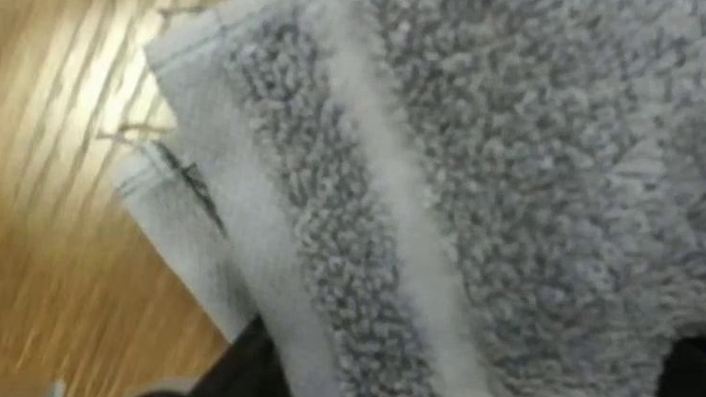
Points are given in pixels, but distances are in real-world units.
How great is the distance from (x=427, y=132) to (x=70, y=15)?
2.94 inches

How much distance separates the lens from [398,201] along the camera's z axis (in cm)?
12.9

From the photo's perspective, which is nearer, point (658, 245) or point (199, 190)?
point (658, 245)

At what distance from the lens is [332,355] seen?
13.5 centimetres

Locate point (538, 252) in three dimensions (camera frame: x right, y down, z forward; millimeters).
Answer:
(33, 10, 125)

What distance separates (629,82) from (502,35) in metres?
0.023

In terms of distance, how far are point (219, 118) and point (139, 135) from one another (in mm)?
24

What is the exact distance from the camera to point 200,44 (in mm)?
128

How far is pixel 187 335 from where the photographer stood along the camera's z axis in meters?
0.156

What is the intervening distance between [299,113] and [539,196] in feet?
0.149

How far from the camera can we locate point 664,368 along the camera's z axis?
0.381 feet

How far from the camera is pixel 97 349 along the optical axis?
0.523 ft

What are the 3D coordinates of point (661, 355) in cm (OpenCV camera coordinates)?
(5.6, 2.9, 12.5)

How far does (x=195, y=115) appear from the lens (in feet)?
0.430

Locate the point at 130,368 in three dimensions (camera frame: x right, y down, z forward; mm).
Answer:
(-51, 39, 160)

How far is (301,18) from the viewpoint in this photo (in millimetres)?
124

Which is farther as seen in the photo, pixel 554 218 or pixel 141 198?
pixel 141 198

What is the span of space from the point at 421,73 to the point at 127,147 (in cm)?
6.4

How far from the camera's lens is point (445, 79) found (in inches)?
4.80

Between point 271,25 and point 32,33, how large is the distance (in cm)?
5.2
